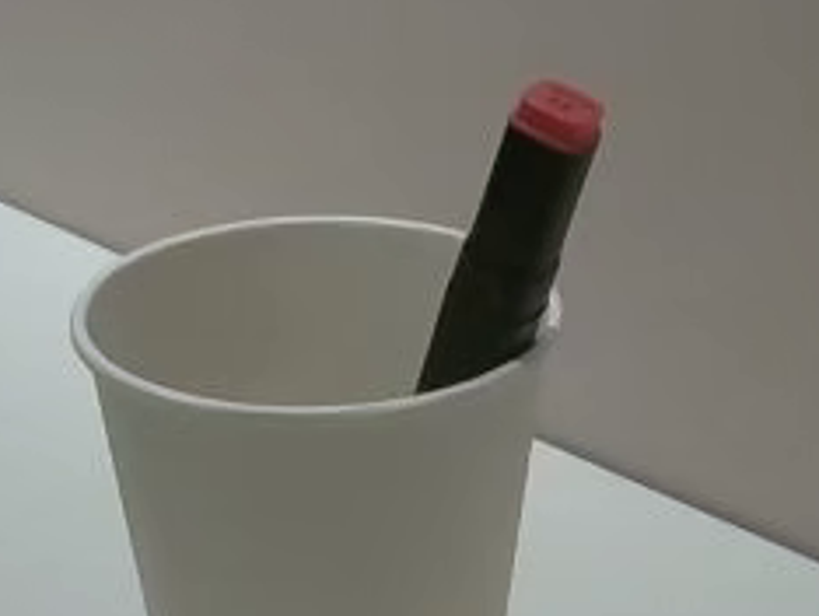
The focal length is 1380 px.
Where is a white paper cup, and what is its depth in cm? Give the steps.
Location: (320, 516)
Opposite edges: (144, 587), (524, 489)
Size in pixels = √((524 - 144)² + (587 - 489)²) = 392 px
True size ≈ 7.0 cm
Distance = focal length · true size / size in pixels = 1380 · 7.0 / 392 = 24.6 cm
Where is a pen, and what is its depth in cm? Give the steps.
Location: (509, 260)
Opposite edges: (468, 380), (567, 84)
Size in pixels = √((567 - 468)² + (380 - 84)²) = 312 px
True size ≈ 5.3 cm
Distance = focal length · true size / size in pixels = 1380 · 5.3 / 312 = 23.4 cm
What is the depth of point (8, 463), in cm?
40.6
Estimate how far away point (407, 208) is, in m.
0.44
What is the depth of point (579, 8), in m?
0.37
